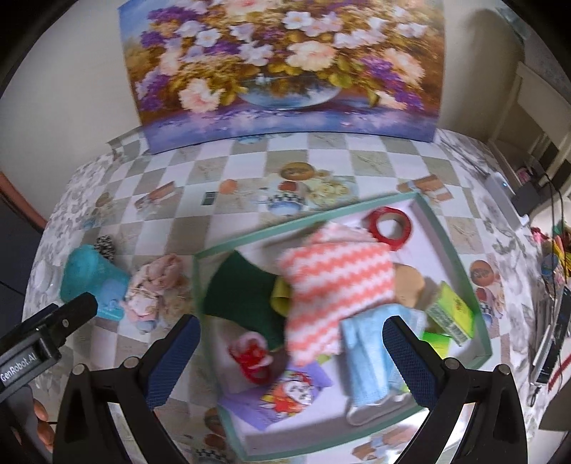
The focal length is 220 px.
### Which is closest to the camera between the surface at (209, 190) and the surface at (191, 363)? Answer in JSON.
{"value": "surface at (191, 363)"}

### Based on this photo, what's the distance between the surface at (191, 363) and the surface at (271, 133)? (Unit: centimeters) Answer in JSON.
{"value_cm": 37.6}

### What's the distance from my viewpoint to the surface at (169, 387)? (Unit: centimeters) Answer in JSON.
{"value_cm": 6.7}

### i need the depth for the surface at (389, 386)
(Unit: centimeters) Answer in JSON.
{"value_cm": 15.9}

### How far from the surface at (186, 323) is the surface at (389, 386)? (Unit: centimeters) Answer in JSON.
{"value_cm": 18.1}

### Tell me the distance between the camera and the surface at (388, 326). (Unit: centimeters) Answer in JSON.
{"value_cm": 9.7}

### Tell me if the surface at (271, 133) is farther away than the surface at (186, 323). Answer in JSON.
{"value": true}

